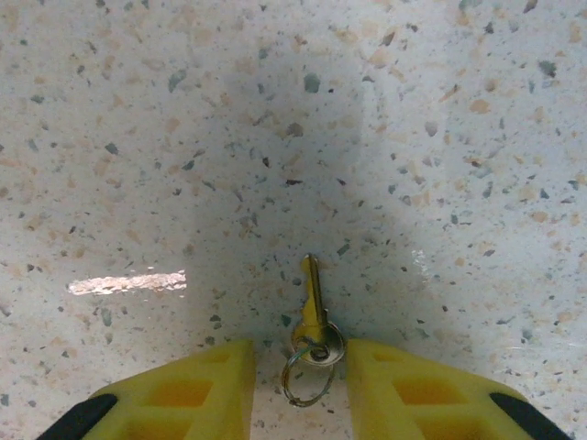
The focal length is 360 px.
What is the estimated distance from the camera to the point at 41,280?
8.9 centimetres

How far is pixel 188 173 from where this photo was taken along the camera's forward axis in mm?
82

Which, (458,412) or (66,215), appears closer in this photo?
(458,412)

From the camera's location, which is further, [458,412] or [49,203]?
[49,203]

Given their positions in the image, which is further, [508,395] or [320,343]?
[320,343]

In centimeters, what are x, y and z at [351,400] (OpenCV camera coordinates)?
(1.4, 4.3, 8.8)

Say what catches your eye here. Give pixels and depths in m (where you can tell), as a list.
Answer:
- wire ring (306,374)
- key (314,307): 0.090 m

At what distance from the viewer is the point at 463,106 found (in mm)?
78

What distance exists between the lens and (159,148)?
0.080 meters

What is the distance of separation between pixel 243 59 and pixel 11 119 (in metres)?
0.053

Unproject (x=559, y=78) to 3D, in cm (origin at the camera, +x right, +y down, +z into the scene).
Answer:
(5.7, -3.1, 7.6)

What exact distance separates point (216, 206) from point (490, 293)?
7.2 centimetres

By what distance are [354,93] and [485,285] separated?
58 millimetres

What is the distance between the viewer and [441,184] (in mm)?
83

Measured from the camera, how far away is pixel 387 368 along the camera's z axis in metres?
0.073

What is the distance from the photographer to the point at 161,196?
0.083 meters

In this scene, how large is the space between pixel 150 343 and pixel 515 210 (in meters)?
0.098

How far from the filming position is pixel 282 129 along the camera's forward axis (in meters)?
0.079
